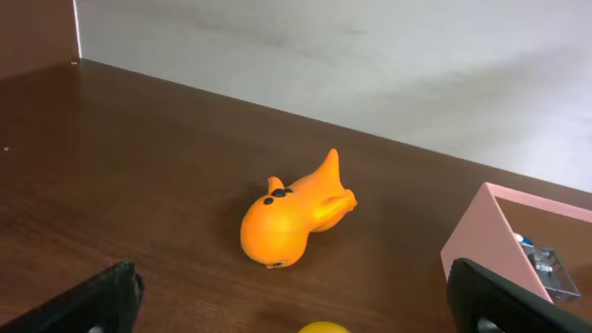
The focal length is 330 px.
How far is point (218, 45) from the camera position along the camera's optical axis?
60.2 cm

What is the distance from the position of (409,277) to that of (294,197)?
148mm

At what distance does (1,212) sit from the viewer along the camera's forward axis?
302 mm

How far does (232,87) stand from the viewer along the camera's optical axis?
0.635 meters

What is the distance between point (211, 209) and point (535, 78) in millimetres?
550

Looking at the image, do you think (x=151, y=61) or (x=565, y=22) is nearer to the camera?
(x=565, y=22)

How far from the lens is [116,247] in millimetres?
295

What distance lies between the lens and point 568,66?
51.1 cm

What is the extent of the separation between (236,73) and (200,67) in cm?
7.4

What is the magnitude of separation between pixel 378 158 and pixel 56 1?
0.645 meters

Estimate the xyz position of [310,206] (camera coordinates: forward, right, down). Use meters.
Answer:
(0.310, 0.013, 0.037)

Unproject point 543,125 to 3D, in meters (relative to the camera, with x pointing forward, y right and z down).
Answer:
(0.559, 0.431, -0.071)

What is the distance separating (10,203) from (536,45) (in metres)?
0.723

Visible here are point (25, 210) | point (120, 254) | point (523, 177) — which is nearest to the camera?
point (120, 254)

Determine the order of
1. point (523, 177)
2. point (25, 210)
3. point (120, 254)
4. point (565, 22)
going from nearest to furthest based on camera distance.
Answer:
point (120, 254), point (25, 210), point (565, 22), point (523, 177)

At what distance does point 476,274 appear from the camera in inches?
3.25

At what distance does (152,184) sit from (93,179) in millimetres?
63

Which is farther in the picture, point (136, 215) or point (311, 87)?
point (311, 87)

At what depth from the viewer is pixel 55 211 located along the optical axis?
12.43 inches

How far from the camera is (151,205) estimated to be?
1.147ft

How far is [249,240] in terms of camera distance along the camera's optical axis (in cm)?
28.3

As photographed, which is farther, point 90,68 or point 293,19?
point 90,68

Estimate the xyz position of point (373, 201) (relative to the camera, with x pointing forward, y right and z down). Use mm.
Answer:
(437, 103, 46)
